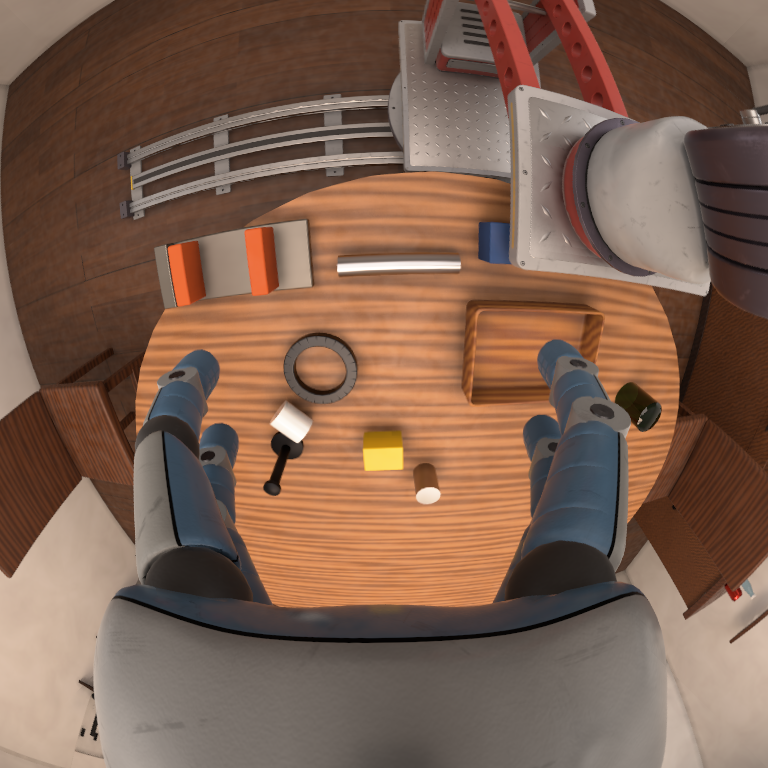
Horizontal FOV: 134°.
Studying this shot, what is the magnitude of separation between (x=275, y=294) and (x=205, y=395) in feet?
1.11

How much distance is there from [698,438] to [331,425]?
4.819 feet

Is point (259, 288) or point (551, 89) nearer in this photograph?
point (259, 288)

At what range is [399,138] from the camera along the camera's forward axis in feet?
2.35

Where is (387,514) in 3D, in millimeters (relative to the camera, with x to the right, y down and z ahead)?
(7, 257, 614)

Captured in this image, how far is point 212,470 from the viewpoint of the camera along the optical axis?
4.36 inches

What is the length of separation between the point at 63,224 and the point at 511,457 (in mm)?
2016

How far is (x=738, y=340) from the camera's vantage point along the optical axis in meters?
0.90

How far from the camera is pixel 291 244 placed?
1.231ft

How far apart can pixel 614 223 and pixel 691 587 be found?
7.091 ft

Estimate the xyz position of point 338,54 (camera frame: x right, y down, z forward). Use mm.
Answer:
(-159, -1152, 731)

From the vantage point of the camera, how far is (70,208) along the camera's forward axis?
877 mm

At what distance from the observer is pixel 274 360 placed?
46.2cm

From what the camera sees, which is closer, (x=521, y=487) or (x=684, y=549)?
(x=521, y=487)

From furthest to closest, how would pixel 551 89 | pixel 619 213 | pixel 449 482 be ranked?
pixel 551 89
pixel 449 482
pixel 619 213

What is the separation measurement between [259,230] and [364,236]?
13.2 cm

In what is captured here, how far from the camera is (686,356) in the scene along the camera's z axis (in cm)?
127.7

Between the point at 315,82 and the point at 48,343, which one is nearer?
the point at 315,82

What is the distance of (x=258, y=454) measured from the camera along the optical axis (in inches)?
21.34

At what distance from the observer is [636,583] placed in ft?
6.94

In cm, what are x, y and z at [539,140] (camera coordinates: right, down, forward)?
(15.8, -24.8, 24.5)

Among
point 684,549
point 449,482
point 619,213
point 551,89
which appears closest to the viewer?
point 619,213

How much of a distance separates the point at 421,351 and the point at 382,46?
1.17 m
